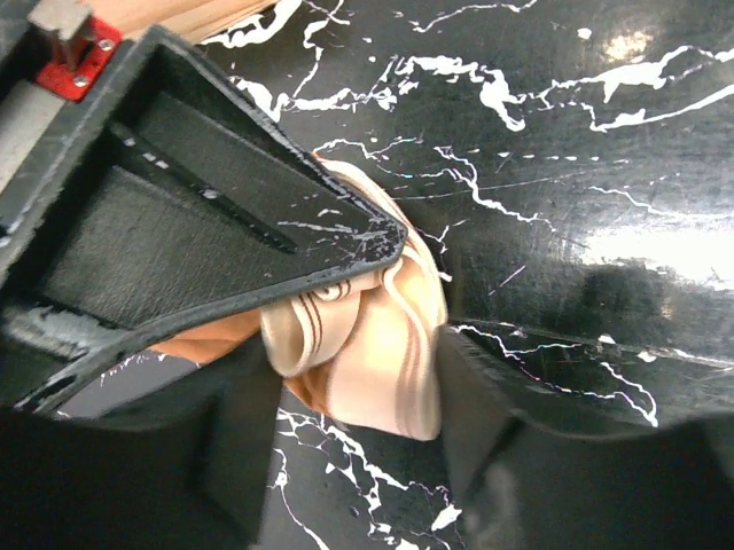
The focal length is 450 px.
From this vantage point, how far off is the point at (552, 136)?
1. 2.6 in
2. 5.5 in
2
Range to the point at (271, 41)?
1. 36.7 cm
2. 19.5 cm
2
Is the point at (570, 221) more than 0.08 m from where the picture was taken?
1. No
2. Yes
2
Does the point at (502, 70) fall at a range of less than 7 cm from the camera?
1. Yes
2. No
2
